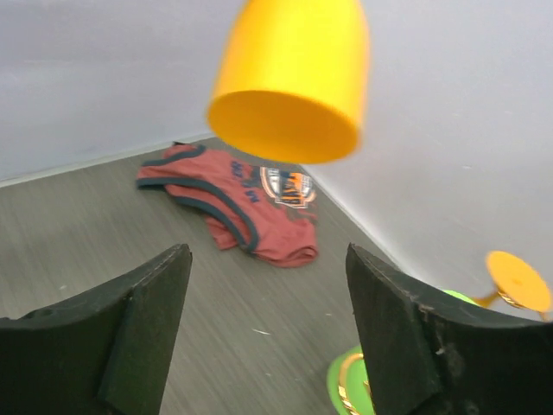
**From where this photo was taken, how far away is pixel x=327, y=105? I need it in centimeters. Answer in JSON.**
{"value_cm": 14.5}

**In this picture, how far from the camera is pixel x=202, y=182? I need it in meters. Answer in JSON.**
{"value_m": 0.605}

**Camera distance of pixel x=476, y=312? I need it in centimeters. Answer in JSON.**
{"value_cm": 7.4}

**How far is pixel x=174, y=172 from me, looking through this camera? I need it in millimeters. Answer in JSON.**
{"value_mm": 609}

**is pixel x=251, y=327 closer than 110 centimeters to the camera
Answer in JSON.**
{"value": true}

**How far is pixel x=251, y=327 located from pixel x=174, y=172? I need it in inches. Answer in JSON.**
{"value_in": 11.8}

